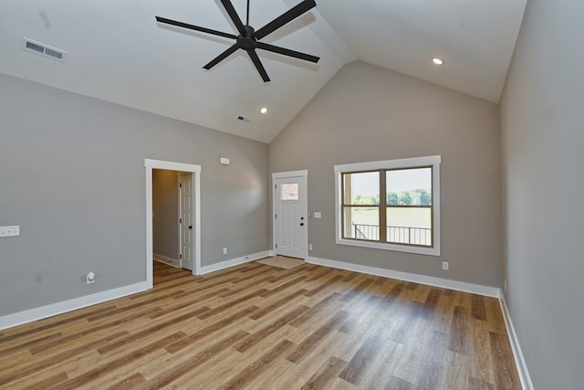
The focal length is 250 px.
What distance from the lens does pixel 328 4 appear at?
320 centimetres

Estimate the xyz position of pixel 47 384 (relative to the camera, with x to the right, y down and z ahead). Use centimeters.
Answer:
(-205, 159, 208)

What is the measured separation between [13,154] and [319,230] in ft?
16.5

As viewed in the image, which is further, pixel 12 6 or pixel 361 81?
pixel 361 81

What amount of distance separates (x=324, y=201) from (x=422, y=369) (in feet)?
12.1

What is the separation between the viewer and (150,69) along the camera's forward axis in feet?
11.9

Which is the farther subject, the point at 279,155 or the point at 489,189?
the point at 279,155

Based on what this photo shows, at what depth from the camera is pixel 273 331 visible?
2861mm

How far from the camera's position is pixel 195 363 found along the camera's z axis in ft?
7.56

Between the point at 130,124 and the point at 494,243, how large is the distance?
6029 millimetres

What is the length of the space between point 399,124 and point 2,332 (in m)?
6.34

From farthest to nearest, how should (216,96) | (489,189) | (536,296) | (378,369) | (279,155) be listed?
1. (279,155)
2. (216,96)
3. (489,189)
4. (378,369)
5. (536,296)

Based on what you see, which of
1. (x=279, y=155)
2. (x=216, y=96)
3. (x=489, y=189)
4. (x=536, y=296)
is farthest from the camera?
(x=279, y=155)

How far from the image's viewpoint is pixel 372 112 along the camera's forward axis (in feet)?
16.0

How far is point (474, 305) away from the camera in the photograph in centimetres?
346

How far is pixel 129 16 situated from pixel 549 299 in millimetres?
4680

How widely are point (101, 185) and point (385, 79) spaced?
5.20 meters

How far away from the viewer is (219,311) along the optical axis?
3.36 metres

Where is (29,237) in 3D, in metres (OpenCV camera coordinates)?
(-3.34, 0.55, 3.14)

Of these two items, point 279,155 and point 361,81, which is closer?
point 361,81

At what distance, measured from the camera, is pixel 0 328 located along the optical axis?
2924 millimetres

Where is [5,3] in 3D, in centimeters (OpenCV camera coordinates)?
(-285, -191, 245)

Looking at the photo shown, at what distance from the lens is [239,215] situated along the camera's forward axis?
5.88 meters
